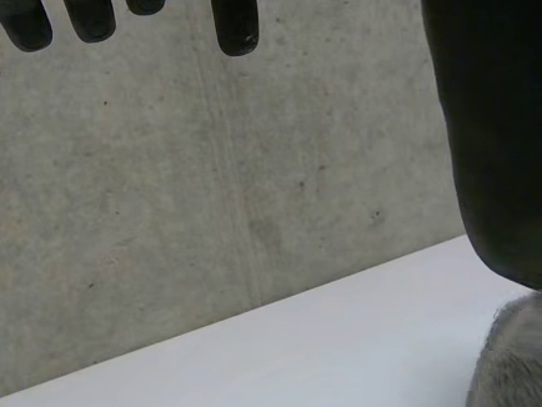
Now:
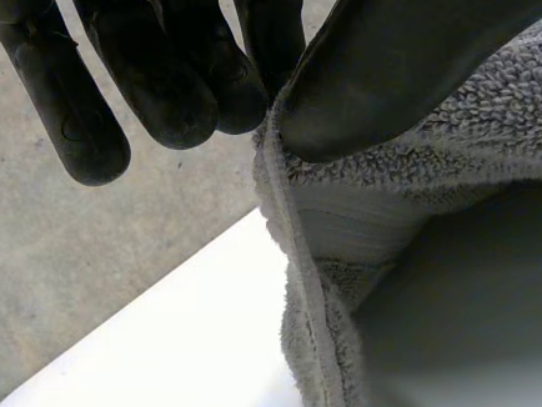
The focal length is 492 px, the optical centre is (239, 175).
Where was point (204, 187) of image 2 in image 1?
[105, 313]
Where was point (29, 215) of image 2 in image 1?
out of view
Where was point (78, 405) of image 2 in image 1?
out of view
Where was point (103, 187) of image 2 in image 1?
[8, 285]
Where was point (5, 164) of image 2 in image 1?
out of view
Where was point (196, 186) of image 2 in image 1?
[98, 310]
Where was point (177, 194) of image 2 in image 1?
[78, 312]
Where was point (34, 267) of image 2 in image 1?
out of view
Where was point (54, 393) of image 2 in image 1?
out of view
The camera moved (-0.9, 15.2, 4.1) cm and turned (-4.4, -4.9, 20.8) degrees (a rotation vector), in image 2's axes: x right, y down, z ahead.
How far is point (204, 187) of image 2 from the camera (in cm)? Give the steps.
In image 1: (105, 313)
Lens distortion: small
Corrected for the turn = (105, 313) rotated by (4.4, 4.9, -20.8) degrees = (199, 302)
Parallax in y = 302 - 187 = 115 px
Pixels from centre = 302 - 175 = 127 px
Depth = (focal length * move down - pixels from centre * move ahead) / parallax = (492 * 15.2 - 127 * 4.1) / 115 = (7478.4 - 520.7) / 115 = 6957.7 / 115 = 60.5 cm
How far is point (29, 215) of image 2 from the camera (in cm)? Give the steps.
In image 1: out of view, so can't triangulate
Estimated depth ≈ 55.2 cm
